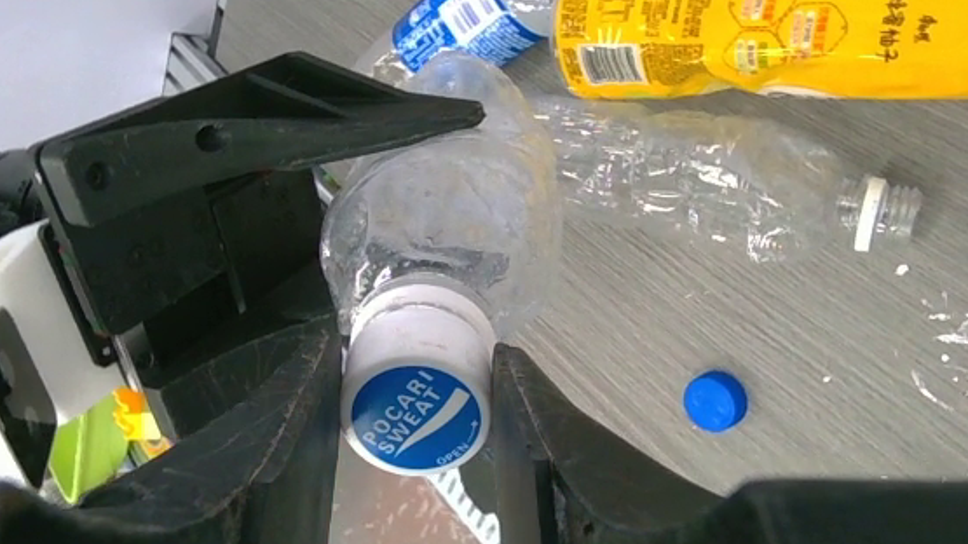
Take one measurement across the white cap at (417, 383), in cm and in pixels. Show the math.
Physical span ~ 3.6 cm
Edge pixels: (410, 475), (425, 285)
Span in the image = sqrt((425 - 410)**2 + (475 - 285)**2) = 191 px
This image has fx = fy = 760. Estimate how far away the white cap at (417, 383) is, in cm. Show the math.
Depth = focal length * physical span / span in the image = 760 * 3.6 / 191 = 14.3 cm
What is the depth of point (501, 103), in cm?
24.1
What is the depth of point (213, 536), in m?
0.063
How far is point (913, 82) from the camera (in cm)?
27.1
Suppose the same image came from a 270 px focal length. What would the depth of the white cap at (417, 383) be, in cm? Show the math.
Depth = focal length * physical span / span in the image = 270 * 3.6 / 191 = 5.1 cm
